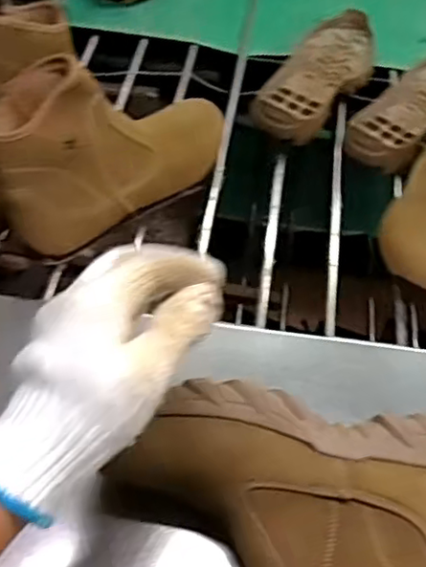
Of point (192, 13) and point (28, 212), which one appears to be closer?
point (28, 212)

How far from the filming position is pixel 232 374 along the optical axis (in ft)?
1.793

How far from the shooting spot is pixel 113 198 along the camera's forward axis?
2.079 feet

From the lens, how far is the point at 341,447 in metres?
0.397

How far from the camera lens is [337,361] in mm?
543

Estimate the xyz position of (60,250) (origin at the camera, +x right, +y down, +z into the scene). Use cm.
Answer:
(-14.7, -3.1, 61.5)

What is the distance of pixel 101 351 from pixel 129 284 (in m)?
0.041

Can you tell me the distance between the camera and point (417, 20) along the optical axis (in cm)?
95.7

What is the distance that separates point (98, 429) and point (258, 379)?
0.256m

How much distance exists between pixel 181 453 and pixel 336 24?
2.400 feet

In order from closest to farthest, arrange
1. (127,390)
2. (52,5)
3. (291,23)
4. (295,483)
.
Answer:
(127,390), (295,483), (52,5), (291,23)

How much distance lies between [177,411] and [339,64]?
626mm

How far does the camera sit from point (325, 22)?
931 millimetres

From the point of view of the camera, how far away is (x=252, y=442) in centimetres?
39.6

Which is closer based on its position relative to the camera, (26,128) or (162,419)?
(162,419)

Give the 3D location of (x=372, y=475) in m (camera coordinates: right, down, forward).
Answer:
(0.102, 0.123, 0.393)

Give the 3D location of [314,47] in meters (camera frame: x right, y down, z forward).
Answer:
(0.143, -0.329, 0.898)

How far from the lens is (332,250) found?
68.1cm

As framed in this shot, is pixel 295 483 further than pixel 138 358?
Yes

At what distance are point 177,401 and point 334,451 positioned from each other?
0.348ft

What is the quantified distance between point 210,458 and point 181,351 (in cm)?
10.5

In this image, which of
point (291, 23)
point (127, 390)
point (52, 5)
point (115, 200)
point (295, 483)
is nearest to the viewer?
point (127, 390)

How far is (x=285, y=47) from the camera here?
90.8 cm
